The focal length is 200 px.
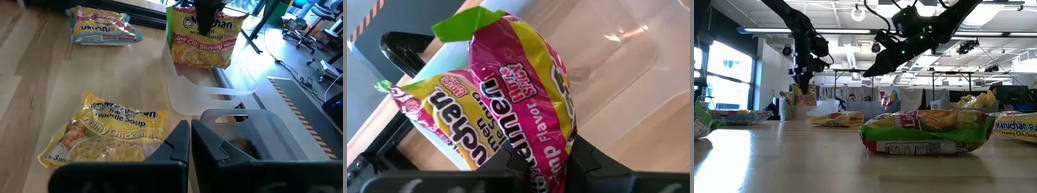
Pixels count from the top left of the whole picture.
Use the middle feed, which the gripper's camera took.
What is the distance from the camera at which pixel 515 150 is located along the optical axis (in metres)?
0.071

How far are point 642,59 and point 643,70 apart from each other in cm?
1.1

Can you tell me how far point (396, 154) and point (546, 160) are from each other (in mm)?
231

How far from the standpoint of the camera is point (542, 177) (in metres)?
0.070

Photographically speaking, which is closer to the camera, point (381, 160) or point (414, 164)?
point (381, 160)

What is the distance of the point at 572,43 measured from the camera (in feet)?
0.629

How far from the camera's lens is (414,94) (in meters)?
0.099

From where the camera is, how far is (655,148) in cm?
20.2

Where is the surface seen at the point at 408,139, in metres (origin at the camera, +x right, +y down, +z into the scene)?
(-0.130, 0.050, 0.238)

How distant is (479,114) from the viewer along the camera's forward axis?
9.9cm

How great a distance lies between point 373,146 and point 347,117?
124.0cm

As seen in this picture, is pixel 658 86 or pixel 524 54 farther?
pixel 658 86

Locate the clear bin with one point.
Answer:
[648, 66]

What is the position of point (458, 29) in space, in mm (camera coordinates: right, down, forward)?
(-22, -25, 74)

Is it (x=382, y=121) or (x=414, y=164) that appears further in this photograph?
(x=414, y=164)

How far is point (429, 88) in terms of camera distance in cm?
10.1

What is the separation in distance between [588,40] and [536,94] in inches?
5.73

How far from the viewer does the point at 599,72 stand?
0.636 ft
